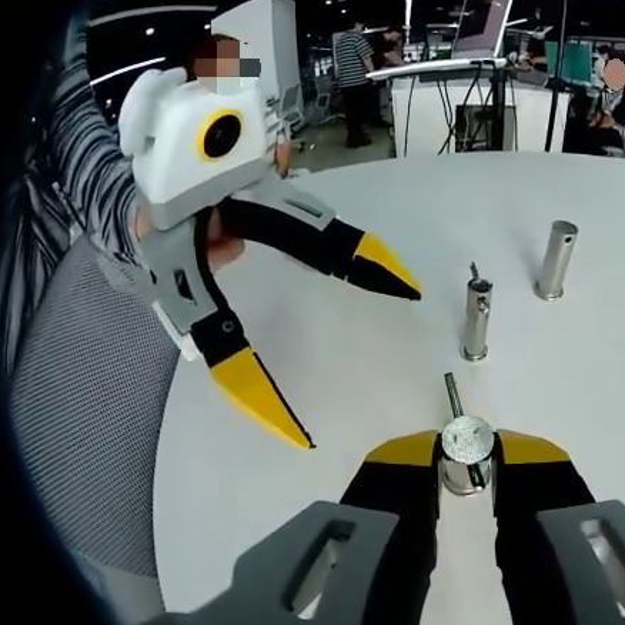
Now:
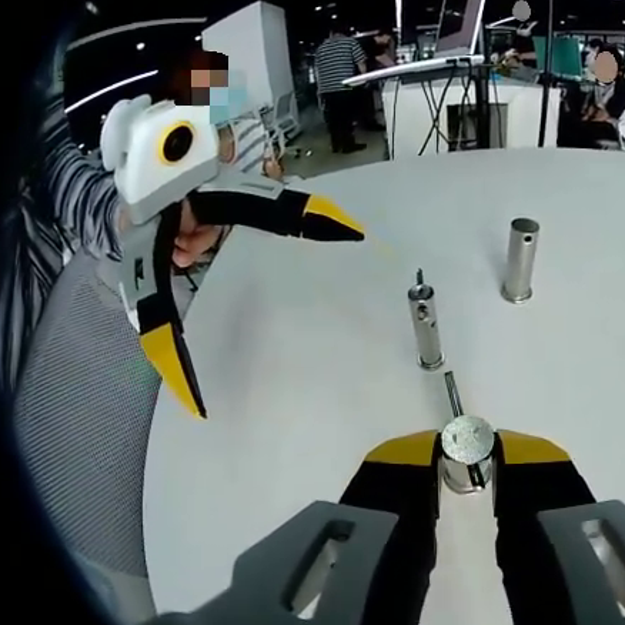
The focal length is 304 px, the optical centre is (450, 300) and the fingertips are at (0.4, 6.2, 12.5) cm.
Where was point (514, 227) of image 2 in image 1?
[554, 228]
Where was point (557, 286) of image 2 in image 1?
[578, 287]
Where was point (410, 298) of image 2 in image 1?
[469, 290]
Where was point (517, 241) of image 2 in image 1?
[557, 242]
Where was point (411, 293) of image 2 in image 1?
[471, 285]
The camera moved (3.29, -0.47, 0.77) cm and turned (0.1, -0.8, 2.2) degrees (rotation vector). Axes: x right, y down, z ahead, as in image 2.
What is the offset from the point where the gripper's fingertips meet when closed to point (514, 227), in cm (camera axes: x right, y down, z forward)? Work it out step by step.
In image 1: (554, 228)
Lens distortion: too large to triangulate
Depth ≈ 19.8 cm
Right of the camera ≈ 4.3 cm
Down from the camera ≈ -4.9 cm
Offset = (right, down, depth) − fingertips = (4.3, -4.9, 19.8) − (0.4, 6.2, 12.5) = (3.9, -11.1, 7.3) cm
If I closed now, would that point be between the fingertips? no
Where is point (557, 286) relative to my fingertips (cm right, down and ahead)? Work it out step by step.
In image 1: (578, 287)
Lens distortion: too large to triangulate
Depth ≈ 24.9 cm
Right of the camera ≈ 9.1 cm
Down from the camera ≈ -1.2 cm
Offset = (right, down, depth) − fingertips = (9.1, -1.2, 24.9) − (0.4, 6.2, 12.5) = (8.7, -7.4, 12.4) cm
If I closed now, would that point be between the fingertips? no
